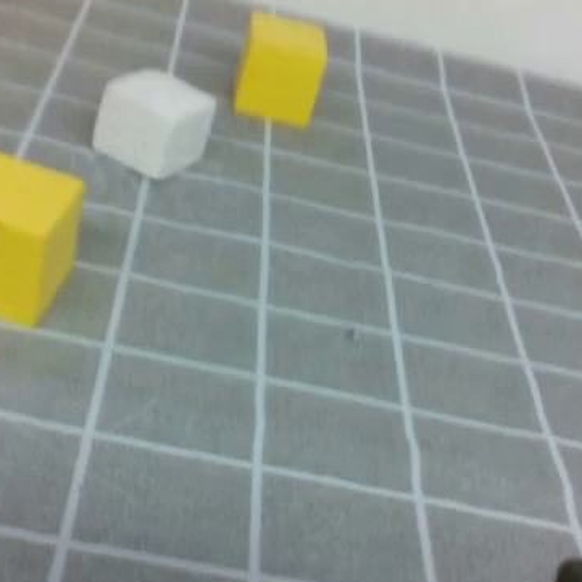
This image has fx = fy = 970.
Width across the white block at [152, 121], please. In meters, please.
0.048 meters
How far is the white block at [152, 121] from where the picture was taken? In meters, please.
0.382 meters
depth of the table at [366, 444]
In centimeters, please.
31.2 centimeters
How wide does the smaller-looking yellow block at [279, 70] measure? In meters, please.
0.038 meters
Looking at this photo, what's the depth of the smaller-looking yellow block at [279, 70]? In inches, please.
17.7 inches
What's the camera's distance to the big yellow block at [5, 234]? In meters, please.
0.288 meters
